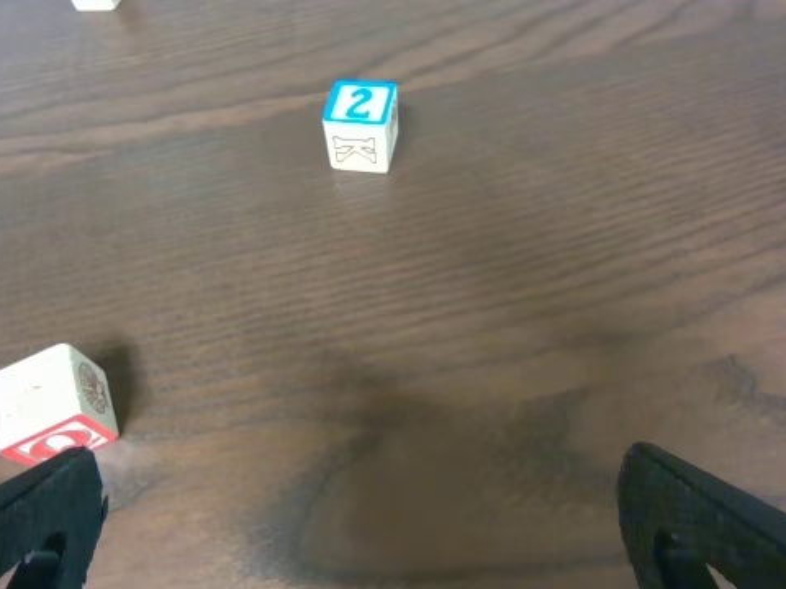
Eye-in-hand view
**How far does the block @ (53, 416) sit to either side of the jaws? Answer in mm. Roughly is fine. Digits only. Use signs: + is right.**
-101

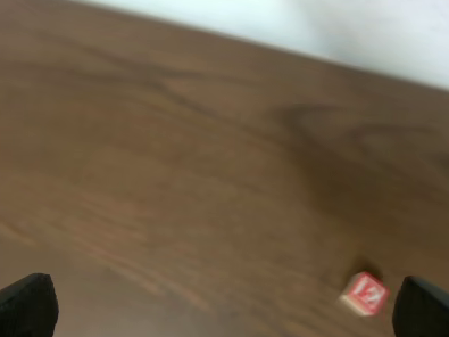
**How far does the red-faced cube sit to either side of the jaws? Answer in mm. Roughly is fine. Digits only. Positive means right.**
140

